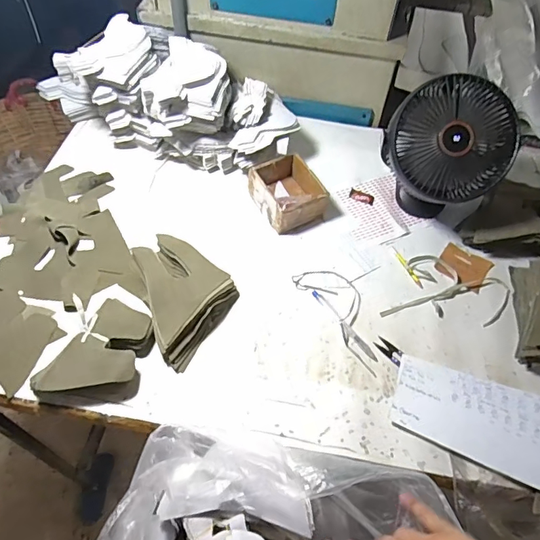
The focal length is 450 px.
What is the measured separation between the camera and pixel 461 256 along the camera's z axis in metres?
0.811

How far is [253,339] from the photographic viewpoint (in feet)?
2.252

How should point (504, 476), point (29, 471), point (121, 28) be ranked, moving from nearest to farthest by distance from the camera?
point (504, 476), point (121, 28), point (29, 471)

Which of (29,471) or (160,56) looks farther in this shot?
(29,471)

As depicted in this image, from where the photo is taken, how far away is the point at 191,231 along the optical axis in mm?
823

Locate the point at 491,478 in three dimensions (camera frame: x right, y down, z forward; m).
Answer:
(0.292, 0.274, 0.591)

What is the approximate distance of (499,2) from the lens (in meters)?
1.378

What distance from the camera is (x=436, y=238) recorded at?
84.1 cm

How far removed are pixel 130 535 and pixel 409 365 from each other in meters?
0.434

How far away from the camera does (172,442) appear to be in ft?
1.705

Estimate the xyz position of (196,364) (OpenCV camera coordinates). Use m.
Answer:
(-0.108, 0.139, 0.664)

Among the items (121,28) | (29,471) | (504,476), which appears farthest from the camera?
(29,471)

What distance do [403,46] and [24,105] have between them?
128.6 cm

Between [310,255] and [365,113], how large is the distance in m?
0.424

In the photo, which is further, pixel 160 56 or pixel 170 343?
pixel 160 56

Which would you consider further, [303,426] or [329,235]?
[329,235]

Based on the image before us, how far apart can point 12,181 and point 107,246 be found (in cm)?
94.7

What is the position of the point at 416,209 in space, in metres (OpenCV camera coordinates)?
(0.284, -0.118, 0.872)

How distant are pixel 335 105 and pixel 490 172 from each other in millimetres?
419

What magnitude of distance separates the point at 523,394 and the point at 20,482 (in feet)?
4.461

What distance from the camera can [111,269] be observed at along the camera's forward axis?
2.440 feet

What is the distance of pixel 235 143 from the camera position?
851mm

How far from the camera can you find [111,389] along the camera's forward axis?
610 mm
